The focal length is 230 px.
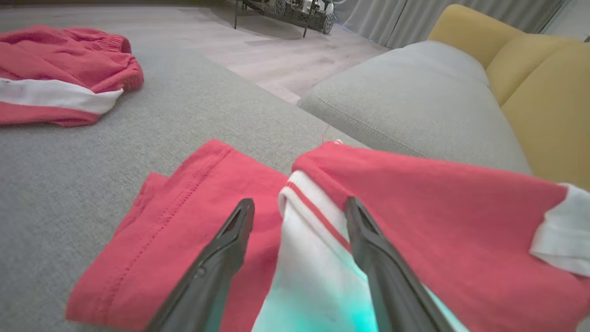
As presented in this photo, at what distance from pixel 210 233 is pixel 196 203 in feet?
0.071

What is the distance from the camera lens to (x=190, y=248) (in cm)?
11.8

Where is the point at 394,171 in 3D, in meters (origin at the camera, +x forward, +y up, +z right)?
(0.111, 0.007, 0.048)

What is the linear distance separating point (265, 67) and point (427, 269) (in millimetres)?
1537

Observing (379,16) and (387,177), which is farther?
(379,16)

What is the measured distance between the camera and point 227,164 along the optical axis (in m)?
0.161

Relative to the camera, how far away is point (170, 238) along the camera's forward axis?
0.119m

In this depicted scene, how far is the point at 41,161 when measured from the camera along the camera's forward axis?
15.8cm

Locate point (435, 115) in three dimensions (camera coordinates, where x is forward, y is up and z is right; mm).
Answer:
(495, 154, 309)

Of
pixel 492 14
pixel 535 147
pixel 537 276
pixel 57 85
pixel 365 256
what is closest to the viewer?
pixel 365 256

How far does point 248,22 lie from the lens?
205.5 cm

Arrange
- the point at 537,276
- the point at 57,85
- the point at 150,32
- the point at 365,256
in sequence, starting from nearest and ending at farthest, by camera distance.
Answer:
the point at 365,256 → the point at 537,276 → the point at 57,85 → the point at 150,32

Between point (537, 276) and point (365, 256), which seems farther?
point (537, 276)

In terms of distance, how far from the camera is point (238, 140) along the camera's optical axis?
22.7 cm

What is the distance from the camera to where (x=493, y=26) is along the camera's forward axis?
184.7 cm

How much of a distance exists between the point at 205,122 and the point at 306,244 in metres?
0.195

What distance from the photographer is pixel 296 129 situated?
0.281 meters

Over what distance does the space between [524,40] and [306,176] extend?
2192 millimetres

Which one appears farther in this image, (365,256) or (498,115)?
(498,115)

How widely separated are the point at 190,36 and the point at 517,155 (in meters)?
1.779

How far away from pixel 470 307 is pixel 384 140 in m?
0.382

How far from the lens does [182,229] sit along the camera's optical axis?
12.3 cm

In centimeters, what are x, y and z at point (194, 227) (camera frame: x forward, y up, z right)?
(12.5, -2.3, -5.6)
